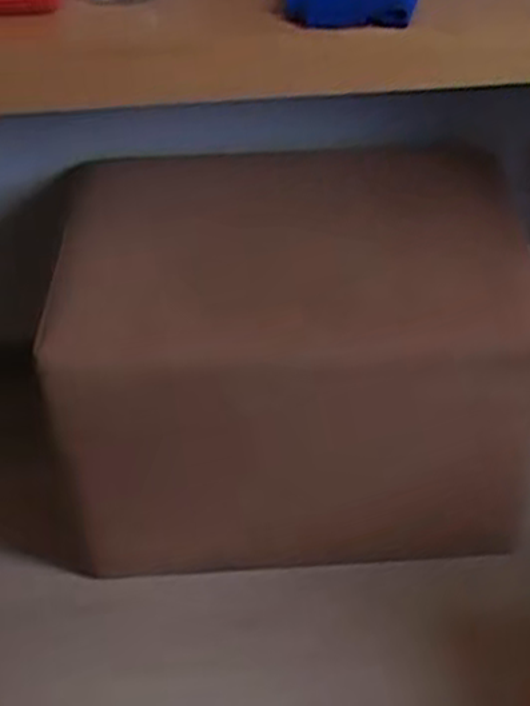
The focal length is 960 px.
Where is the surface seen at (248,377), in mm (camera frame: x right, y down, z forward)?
(-19, 28, 1136)

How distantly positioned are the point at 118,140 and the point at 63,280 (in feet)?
0.852

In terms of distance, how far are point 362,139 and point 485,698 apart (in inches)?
30.10

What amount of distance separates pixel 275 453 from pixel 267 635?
276mm

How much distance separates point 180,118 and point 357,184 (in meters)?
0.274

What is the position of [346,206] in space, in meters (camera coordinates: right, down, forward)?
(0.118, -0.214, 1.381)

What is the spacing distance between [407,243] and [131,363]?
1.654 feet

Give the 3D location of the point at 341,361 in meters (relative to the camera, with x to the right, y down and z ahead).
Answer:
(0.091, 0.009, 1.144)

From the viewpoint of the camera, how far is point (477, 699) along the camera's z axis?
4.079 feet

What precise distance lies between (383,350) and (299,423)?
0.467ft

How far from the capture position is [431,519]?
1.348 m

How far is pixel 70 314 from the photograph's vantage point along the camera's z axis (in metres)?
1.140

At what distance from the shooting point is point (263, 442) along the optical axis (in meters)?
1.220

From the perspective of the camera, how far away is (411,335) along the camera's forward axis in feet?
3.792

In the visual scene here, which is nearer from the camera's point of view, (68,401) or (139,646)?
(68,401)

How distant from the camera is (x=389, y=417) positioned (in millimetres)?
1212

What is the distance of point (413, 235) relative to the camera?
4.629 feet

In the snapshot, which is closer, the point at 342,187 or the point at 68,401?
the point at 68,401

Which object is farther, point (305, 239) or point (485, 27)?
point (305, 239)

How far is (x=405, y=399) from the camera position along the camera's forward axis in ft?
3.905

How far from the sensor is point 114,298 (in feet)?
4.008
